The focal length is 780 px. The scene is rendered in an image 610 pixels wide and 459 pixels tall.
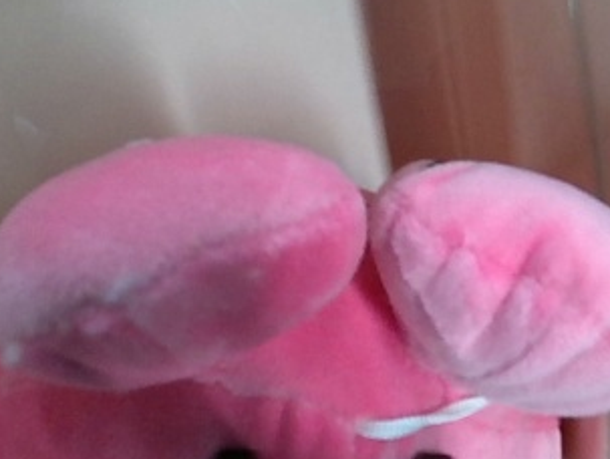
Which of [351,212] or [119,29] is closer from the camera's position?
[351,212]

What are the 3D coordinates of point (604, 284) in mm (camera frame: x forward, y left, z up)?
(140, -56, -10)

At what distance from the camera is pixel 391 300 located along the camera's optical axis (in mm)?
154

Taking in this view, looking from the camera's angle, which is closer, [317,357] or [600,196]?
[317,357]

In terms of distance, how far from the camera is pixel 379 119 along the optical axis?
273mm

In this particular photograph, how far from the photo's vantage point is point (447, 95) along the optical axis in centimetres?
26.9

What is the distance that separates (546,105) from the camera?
0.708ft

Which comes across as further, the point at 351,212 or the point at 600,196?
the point at 600,196

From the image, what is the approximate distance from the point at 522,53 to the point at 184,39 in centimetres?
10.7

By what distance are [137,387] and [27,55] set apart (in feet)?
0.46

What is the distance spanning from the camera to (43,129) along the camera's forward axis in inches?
10.14

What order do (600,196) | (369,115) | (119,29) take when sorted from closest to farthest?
1. (600,196)
2. (119,29)
3. (369,115)

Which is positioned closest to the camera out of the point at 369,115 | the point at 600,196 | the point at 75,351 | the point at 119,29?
the point at 75,351

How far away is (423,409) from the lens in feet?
0.49

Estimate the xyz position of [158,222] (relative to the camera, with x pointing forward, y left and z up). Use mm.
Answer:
(137, 25, 1)

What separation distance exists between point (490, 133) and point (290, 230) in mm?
147

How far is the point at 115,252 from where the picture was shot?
0.442ft

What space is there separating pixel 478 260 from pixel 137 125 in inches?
6.09

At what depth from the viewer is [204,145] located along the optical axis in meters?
0.15

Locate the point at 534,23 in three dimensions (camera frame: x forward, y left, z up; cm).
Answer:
(22.2, -6.7, 6.1)

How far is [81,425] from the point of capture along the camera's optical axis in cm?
15.5

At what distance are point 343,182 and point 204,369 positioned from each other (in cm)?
4.3

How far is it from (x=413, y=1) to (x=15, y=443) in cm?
18.0
